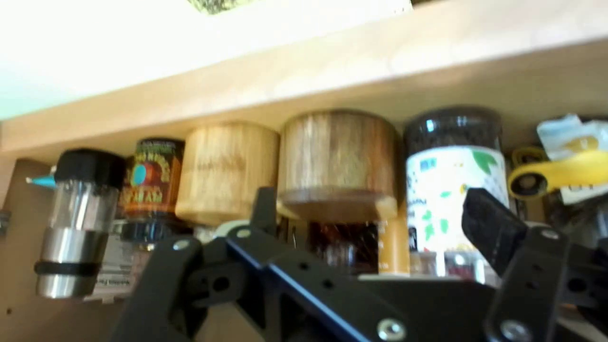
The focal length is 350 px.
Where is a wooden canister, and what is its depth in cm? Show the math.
Position in the image: (336, 160)
Edge pixels: (279, 166), (395, 166)
Span in pixels = 395 - 279 = 116 px
True span ≈ 8.6 cm
Depth = focal length × true span / span in pixels = 350 × 8.6 / 116 = 25.9 cm
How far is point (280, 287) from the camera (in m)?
0.09
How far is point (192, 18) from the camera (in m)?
0.74
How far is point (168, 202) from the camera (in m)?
0.30
